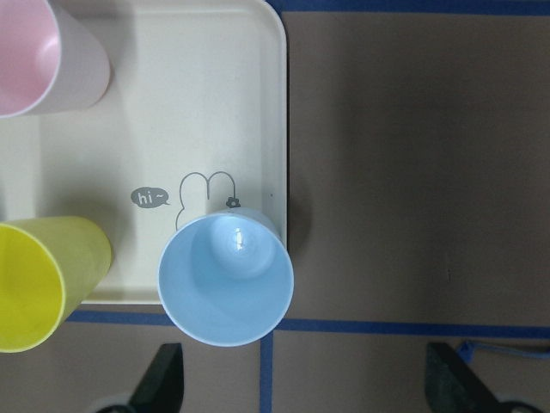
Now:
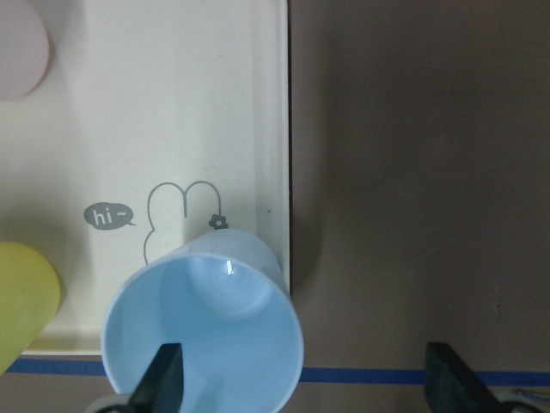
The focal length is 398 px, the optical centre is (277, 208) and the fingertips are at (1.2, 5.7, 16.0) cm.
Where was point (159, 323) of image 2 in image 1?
[191, 273]
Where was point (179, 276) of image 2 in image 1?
[203, 242]
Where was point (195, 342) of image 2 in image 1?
[216, 290]
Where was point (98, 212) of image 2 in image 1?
[142, 194]
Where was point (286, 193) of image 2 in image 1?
[284, 181]
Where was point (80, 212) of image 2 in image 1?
[128, 194]
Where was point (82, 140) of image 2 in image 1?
[131, 140]
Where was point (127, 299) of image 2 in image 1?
[172, 249]
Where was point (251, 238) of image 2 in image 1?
[258, 213]
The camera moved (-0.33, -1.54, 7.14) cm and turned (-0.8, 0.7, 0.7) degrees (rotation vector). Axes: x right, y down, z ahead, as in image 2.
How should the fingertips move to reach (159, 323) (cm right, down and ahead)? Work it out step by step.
In image 1: (191, 273)
Lens distortion: small
Without the rotation = (191, 273) rotated by (0.8, -0.7, -0.7) degrees = (187, 269)
Parallax in y = 269 − 323 = -54 px
Pixels from centre = 269 − 208 = 61 px
Depth = (focal length × move down − pixels from centre × move ahead) ÷ parallax = (398 × (-1.54) − 61 × 7.14) ÷ (-54) = (-612.92 − 435.54) ÷ (-54) = -1048.46 ÷ (-54) = 19.4 cm
Right of the camera = (x − centre x) × depth ÷ focal length = (159 − 277) × 19.4 ÷ 398 = -5.8 cm
Down from the camera = (y − centre y) × depth ÷ focal length = (323 − 208) × 19.4 ÷ 398 = 5.6 cm
Offset = (right, down, depth) − fingertips = (-5.8, 5.6, 19.4) − (1.2, 5.7, 16.0) = (-7.0, -0.1, 3.4) cm
Would the fingertips close on that exact spot? no
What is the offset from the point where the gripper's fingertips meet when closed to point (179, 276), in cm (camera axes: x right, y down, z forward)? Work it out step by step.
In image 1: (203, 242)
Lens distortion: small
Without the rotation = (203, 242) rotated by (0.8, -0.7, -0.7) degrees = (198, 237)
Parallax in y = 237 − 276 = -39 px
Pixels from centre = 237 − 208 = 29 px
Depth = (focal length × move down − pixels from centre × move ahead) ÷ parallax = (398 × (-1.54) − 29 × 7.14) ÷ (-39) = (-612.92 − 207.06) ÷ (-39) = -819.98 ÷ (-39) = 21.0 cm
Right of the camera = (x − centre x) × depth ÷ focal length = (179 − 277) × 21.0 ÷ 398 = -5.2 cm
Down from the camera = (y − centre y) × depth ÷ focal length = (276 − 208) × 21.0 ÷ 398 = 3.6 cm
Offset = (right, down, depth) − fingertips = (-5.2, 3.6, 21.0) − (1.2, 5.7, 16.0) = (-6.4, -2.1, 5.0) cm
Would the fingertips close on that exact spot? no
